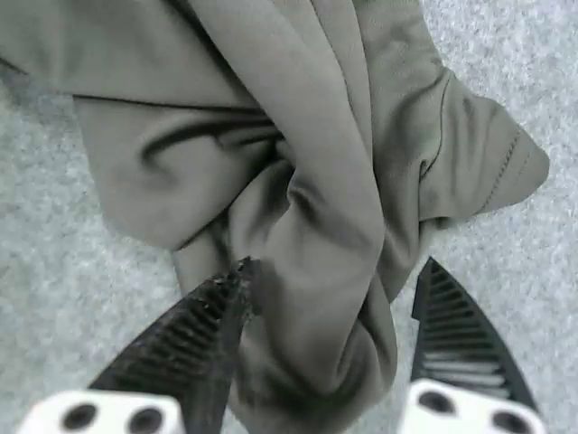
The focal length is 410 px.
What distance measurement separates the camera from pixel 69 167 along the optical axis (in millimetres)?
179

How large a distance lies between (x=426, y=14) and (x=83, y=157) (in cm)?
15.9

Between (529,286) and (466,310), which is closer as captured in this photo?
(466,310)

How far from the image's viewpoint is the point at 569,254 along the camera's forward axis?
0.20m

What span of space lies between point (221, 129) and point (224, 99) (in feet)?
0.04

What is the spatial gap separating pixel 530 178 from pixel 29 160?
224mm

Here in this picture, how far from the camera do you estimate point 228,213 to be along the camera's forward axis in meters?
0.17

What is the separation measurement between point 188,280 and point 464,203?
0.418 ft

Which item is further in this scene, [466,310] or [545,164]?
[545,164]

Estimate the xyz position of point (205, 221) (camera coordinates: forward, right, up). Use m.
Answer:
(0.164, -0.031, -0.004)

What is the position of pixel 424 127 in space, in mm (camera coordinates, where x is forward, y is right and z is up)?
(178, 61, 36)

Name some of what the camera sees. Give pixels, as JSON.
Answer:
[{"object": "olive shirt", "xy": [298, 154]}]

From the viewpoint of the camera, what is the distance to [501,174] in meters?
0.19

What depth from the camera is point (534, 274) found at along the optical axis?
8.20 inches

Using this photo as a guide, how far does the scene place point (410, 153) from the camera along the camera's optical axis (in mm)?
179

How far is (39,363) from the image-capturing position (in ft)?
0.63

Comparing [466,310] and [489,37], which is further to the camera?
[489,37]

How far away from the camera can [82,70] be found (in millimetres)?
156
